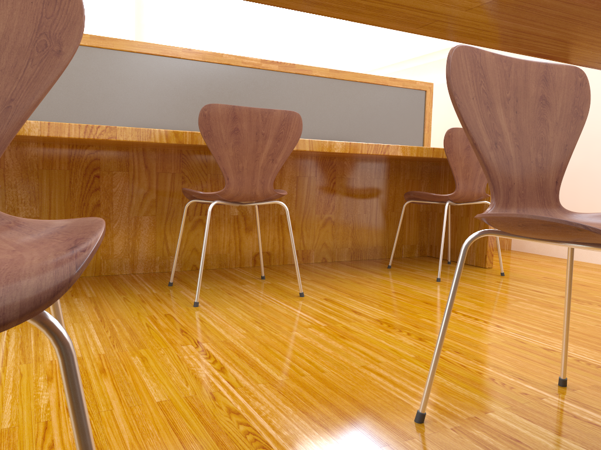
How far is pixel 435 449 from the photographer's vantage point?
87cm

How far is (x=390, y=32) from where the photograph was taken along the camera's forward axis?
4596 millimetres

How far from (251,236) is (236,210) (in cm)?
15

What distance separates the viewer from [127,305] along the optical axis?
1.76 metres

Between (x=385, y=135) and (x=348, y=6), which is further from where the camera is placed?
(x=385, y=135)

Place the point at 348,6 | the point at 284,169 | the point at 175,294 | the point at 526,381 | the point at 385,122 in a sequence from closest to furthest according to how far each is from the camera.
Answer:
the point at 348,6
the point at 526,381
the point at 175,294
the point at 284,169
the point at 385,122

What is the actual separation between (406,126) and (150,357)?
2.18 m

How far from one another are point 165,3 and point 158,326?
4.32 m

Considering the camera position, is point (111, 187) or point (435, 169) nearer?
point (111, 187)

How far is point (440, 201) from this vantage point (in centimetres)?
257

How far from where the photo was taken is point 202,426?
36.4 inches

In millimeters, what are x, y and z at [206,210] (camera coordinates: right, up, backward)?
(-442, 70, -2443)

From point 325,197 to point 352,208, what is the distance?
0.60 ft

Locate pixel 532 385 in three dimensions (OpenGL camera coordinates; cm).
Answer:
(51, -36, -115)

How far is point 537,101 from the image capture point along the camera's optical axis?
3.34 ft

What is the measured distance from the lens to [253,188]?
1865 mm

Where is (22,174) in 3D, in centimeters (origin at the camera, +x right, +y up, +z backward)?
(-111, 20, -208)

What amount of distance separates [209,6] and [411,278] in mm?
7102

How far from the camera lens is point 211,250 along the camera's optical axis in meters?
2.47

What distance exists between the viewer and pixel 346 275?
7.90 ft

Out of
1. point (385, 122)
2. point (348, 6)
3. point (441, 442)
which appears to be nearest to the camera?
point (348, 6)

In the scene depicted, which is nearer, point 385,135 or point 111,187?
point 111,187

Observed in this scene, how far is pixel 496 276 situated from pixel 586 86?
156 centimetres
